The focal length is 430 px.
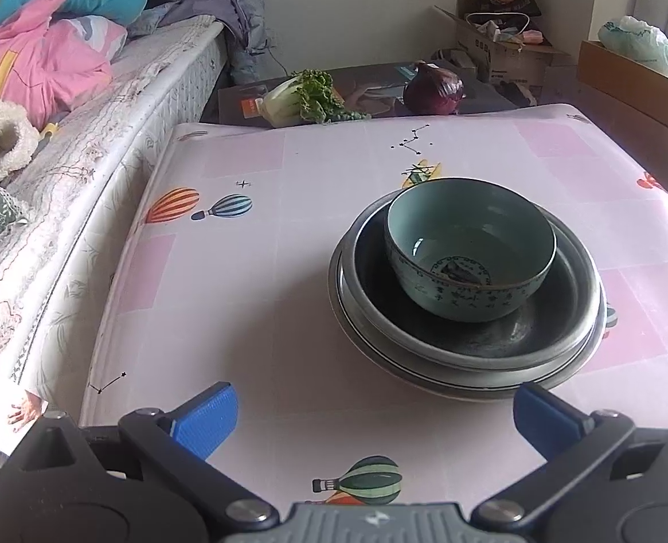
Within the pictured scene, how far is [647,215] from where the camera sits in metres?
0.378

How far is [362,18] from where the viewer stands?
1.668m

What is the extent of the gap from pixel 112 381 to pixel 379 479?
20.6cm

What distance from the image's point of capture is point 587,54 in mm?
884

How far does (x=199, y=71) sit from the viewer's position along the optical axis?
112.5 centimetres

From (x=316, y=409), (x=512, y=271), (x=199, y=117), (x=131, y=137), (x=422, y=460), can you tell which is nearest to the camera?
(x=422, y=460)

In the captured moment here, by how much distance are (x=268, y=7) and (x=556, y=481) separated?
196.9 centimetres

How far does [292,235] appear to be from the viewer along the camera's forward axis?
0.389 meters

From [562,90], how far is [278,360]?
3.798 ft

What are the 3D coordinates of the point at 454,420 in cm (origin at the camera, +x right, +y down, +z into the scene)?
(7.3, 9.2, 24.7)

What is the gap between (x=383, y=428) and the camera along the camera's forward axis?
0.248 metres

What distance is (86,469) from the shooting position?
0.213 feet

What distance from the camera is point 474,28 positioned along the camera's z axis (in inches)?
59.92

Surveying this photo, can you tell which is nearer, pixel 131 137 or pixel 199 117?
pixel 131 137

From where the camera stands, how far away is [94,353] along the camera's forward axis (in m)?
0.325

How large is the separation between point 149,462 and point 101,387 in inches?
10.12

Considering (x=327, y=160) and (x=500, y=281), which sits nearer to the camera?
(x=500, y=281)

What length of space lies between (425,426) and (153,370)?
0.195 meters

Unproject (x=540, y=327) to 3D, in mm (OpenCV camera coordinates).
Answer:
(138, 37, 262)

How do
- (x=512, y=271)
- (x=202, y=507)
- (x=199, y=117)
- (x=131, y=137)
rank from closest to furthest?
(x=202, y=507) < (x=512, y=271) < (x=131, y=137) < (x=199, y=117)

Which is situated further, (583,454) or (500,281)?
(500,281)

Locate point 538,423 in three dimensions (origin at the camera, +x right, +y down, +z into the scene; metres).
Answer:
(0.060, 0.045, 0.111)

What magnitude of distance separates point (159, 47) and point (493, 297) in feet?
3.459
